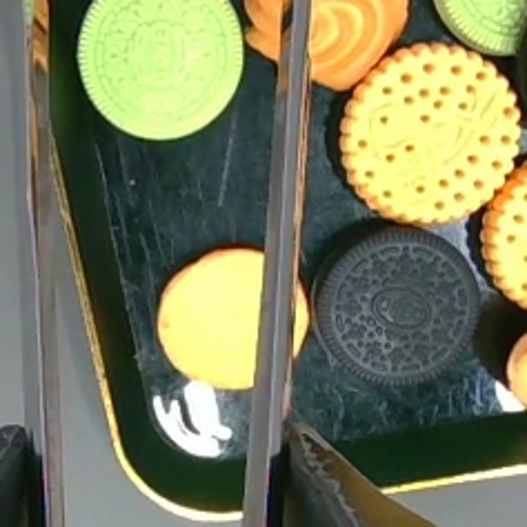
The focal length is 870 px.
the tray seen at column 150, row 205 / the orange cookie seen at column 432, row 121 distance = 0.080 m.
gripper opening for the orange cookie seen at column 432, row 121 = 0.047 m.
